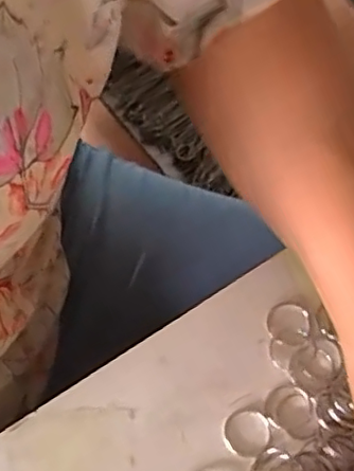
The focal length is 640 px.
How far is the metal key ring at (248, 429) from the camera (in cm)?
33.0
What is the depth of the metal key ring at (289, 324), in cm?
34.7
